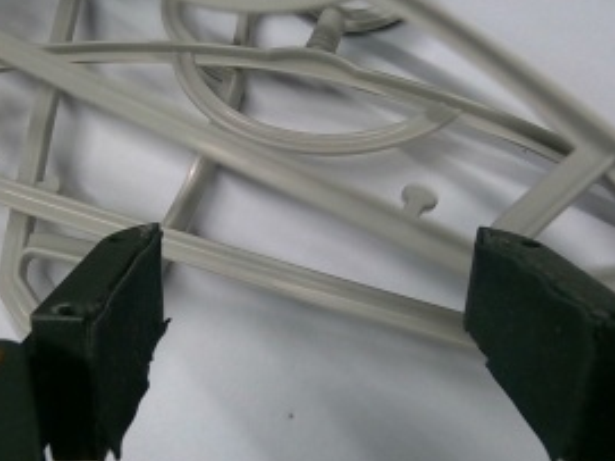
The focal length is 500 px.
| closest between the spot at pixel (282, 296) and the spot at pixel (529, 55) | the spot at pixel (282, 296) |
| larger camera distance the spot at pixel (184, 17) or the spot at pixel (214, 396) | the spot at pixel (184, 17) |
| the spot at pixel (325, 305) depth value | 17 centimeters |
